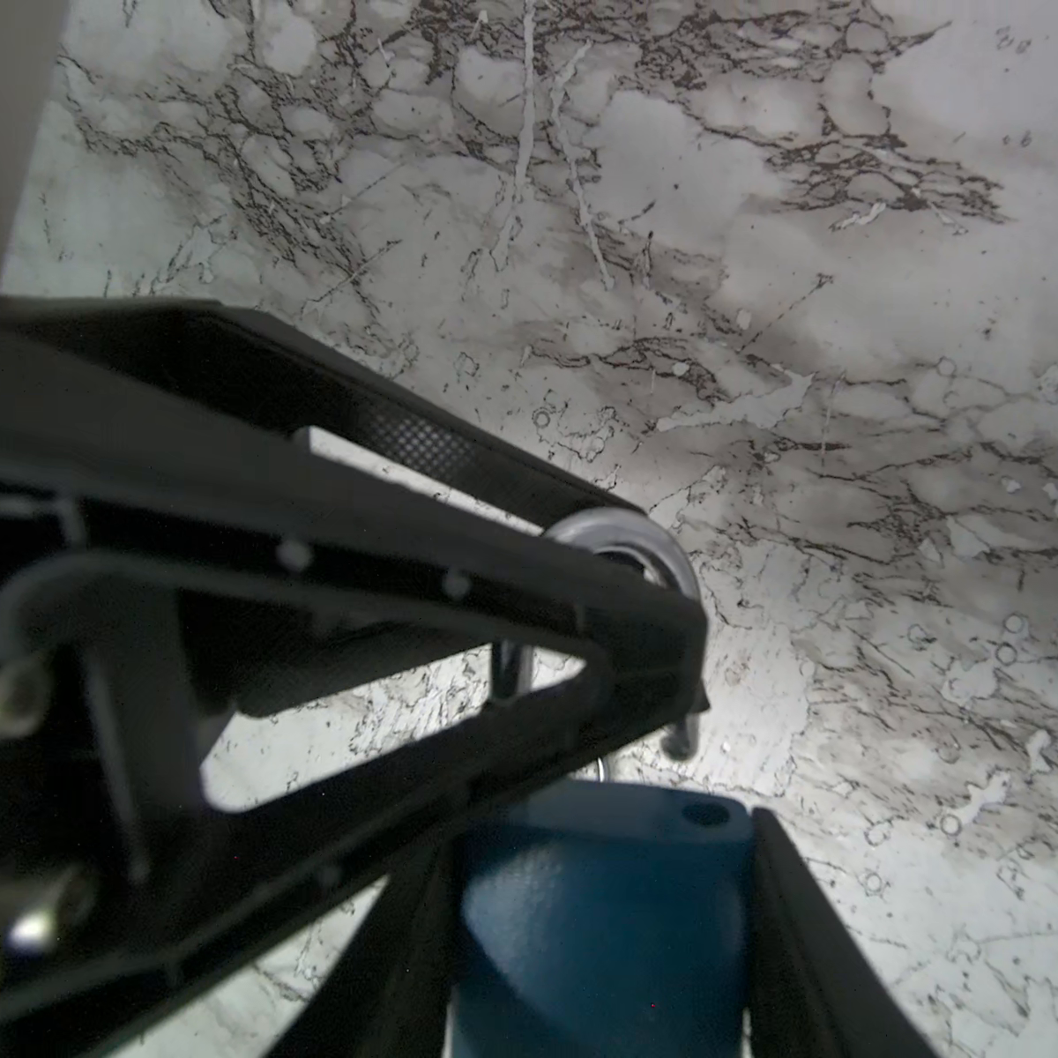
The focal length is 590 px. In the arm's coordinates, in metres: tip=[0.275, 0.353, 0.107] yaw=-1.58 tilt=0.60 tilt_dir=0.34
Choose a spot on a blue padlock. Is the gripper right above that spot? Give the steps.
Blue padlock: pixel (601, 915)
Where the gripper would land: (604, 844)
Gap right in the image ≈ 0.002 m
Gap up in the image ≈ -0.003 m
Image right, in the arm's axes = (cos(yaw), sin(yaw)) = (cos(-1.58), sin(-1.58)) = (-0.009, -1.000)
Image up, in the arm's axes = (-sin(yaw), cos(yaw)) = (1.000, -0.009)
Move = gap right × image right + gap up × image up = 0.002 × (-0.009, -1.000) + (-0.003) × (1.000, -0.009) = (-0.003, -0.002) m
Target = tip + move = (0.275, 0.353) + (-0.003, -0.002) = (0.272, 0.351) m
Length of the move = √((-0.003)² + (-0.002)²) = 0.004 m
Lined up (within 0.02 m)? 0.004 < 0.02, so yes
